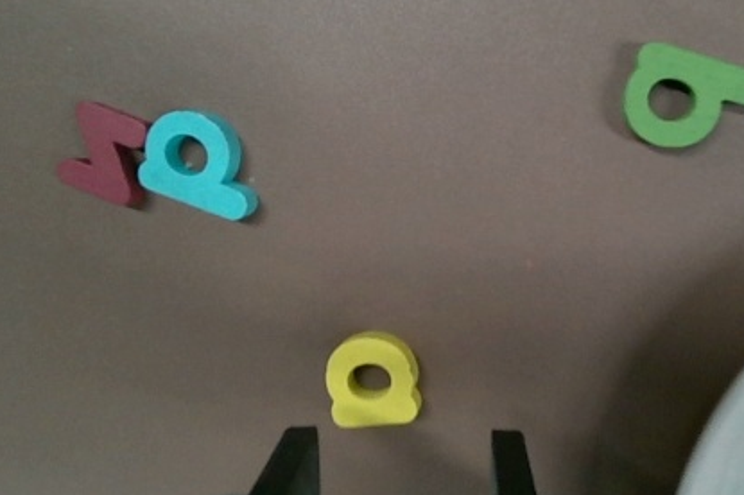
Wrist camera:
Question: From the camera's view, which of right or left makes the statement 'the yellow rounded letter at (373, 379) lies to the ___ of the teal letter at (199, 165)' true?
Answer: Right.

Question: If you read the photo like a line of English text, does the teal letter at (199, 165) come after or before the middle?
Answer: Before.

